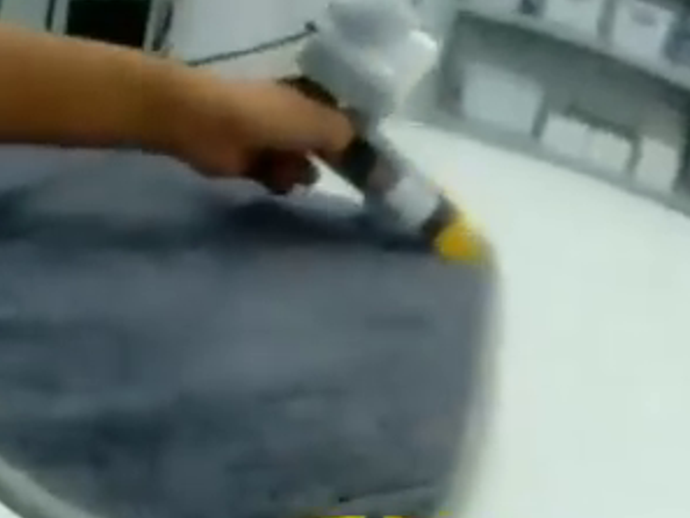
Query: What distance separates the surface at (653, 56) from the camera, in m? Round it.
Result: approx. 1.74 meters
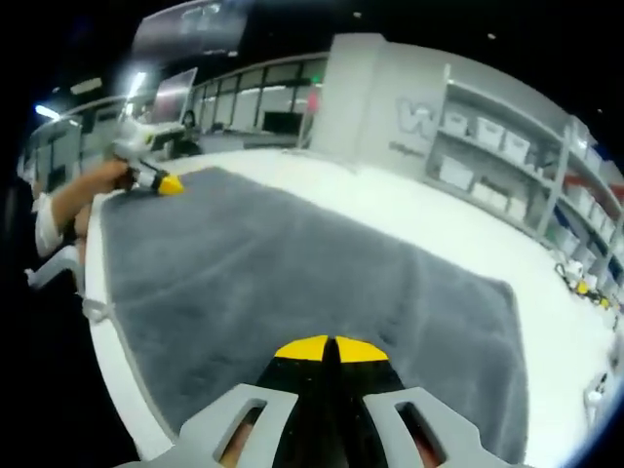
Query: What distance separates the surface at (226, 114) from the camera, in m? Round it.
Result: approx. 3.97 meters
